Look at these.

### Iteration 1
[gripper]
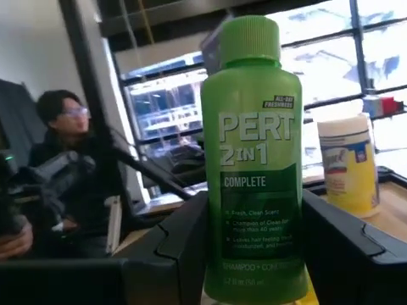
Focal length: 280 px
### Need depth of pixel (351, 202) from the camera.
21 inches

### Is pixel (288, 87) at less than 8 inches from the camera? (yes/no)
yes

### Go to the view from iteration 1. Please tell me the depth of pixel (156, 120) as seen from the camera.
141 inches


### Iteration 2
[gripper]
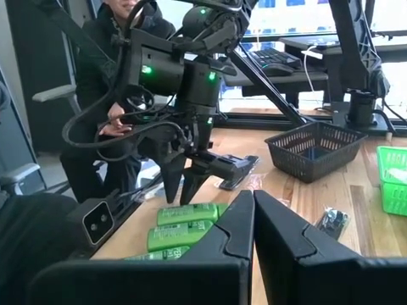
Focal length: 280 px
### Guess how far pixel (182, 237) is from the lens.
13 inches

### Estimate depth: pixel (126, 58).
12 inches


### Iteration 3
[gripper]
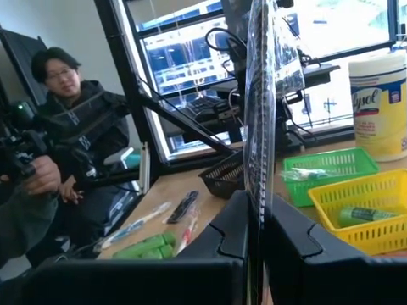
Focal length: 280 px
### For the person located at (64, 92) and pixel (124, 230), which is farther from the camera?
the person located at (64, 92)

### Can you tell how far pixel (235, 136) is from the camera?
44 inches

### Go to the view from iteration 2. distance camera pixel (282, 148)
18 inches

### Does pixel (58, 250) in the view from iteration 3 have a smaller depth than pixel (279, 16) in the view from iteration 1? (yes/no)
yes

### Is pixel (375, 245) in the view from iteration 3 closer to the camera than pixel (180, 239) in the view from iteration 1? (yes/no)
no

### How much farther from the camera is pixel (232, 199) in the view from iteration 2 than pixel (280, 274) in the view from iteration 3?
14 inches

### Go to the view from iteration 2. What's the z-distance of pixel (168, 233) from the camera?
13 inches

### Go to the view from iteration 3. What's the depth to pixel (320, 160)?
21 inches

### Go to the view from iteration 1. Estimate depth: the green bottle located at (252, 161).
3 inches

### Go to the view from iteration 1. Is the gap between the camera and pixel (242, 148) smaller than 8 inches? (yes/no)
yes

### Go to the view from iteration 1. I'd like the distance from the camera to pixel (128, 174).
31 inches

